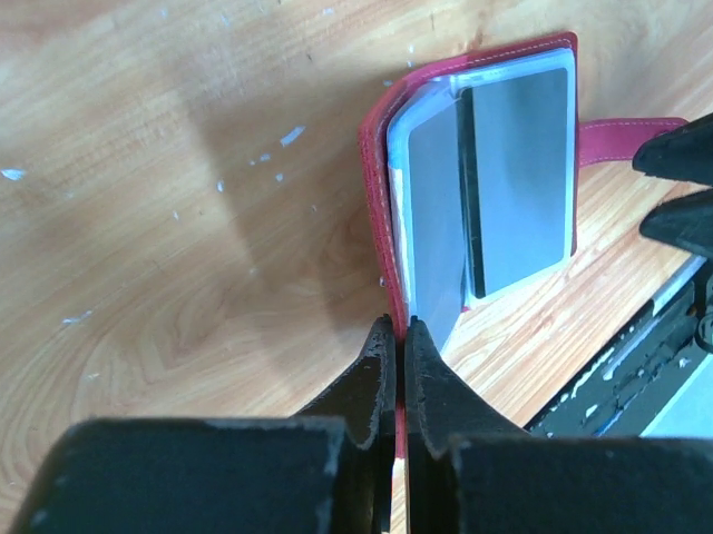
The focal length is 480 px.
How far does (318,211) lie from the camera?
0.538 ft

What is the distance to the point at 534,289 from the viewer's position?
0.237 metres

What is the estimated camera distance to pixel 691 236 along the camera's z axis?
0.149 m

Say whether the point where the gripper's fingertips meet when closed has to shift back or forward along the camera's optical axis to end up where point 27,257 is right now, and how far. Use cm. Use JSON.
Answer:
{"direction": "back", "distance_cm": 2.0}

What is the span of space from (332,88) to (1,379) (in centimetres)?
12.2

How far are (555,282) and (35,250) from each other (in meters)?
0.218

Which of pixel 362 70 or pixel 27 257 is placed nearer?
pixel 27 257

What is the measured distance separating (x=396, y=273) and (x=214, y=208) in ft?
0.192

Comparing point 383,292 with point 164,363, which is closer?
point 164,363

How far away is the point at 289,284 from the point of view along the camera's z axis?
167 mm

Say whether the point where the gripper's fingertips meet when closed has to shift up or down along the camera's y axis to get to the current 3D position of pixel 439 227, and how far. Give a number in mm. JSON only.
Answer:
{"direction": "up", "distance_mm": 32}

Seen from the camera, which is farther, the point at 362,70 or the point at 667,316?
the point at 667,316

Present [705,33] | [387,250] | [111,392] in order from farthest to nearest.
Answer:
[705,33] > [111,392] > [387,250]

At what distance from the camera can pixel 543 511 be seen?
29 mm

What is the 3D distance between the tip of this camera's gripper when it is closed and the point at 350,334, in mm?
42

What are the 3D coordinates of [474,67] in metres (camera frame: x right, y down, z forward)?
(0.043, -0.073, 0.173)

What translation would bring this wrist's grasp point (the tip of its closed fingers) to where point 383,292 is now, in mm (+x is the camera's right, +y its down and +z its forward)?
(-3, -9, 40)

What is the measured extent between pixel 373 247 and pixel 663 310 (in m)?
0.260

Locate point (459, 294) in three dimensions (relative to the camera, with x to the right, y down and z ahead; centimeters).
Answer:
(4.2, 1.1, 19.2)

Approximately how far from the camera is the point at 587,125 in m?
0.216

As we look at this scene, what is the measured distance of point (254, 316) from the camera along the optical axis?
6.48 inches

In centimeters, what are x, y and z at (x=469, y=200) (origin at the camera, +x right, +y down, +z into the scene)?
(4.4, -2.5, 18.2)

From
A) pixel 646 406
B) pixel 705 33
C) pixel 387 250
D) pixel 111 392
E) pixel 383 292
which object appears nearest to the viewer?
pixel 387 250

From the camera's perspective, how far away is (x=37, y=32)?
0.116 metres

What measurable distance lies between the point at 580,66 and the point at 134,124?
18.0 cm

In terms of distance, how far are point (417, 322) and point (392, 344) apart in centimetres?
1.7

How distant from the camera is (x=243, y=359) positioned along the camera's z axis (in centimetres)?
16.8
